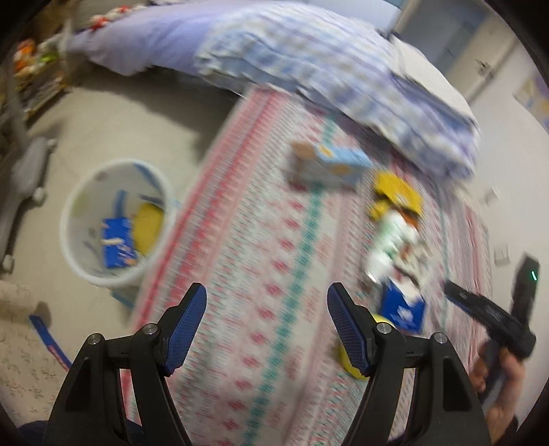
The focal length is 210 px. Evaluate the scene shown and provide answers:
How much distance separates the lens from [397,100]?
286mm

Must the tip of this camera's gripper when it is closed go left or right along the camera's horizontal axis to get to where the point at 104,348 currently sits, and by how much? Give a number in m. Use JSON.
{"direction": "left", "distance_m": 0.068}

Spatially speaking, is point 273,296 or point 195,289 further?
point 273,296

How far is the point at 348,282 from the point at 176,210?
0.783 ft

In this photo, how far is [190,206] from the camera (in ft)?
0.795

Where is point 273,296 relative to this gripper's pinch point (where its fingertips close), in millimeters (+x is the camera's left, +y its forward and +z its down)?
(-6, 96, 38)

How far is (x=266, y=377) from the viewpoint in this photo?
0.189m

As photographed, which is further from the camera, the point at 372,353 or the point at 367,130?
the point at 367,130

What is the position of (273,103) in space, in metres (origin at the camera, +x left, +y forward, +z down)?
(-0.009, 0.345, -0.240)

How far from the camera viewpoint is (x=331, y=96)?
1.064 feet

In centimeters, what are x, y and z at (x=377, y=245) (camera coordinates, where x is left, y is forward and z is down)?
(-14.4, 25.2, 1.8)

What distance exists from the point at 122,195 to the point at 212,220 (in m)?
0.214

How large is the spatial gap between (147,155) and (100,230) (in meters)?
0.421

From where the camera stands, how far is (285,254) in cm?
24.8

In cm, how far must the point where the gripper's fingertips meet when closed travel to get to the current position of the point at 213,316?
10.8

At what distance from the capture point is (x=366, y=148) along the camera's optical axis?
36.5cm

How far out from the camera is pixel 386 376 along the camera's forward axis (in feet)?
0.158

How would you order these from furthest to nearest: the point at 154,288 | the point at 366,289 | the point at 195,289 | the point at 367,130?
the point at 367,130
the point at 366,289
the point at 154,288
the point at 195,289

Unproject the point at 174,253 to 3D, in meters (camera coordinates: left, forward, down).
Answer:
(0.104, 0.218, 0.025)

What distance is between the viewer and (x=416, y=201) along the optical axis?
327 millimetres

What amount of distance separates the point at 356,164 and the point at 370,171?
0.332 ft

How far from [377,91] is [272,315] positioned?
41.2 centimetres

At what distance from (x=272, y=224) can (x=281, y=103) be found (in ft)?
0.827

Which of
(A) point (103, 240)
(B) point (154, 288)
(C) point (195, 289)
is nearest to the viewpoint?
(C) point (195, 289)

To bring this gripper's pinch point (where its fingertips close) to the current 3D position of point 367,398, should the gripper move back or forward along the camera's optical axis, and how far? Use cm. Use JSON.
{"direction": "back", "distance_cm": 8.8}

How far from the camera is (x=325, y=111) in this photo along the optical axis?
1.184ft

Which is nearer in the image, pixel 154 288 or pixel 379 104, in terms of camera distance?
pixel 154 288
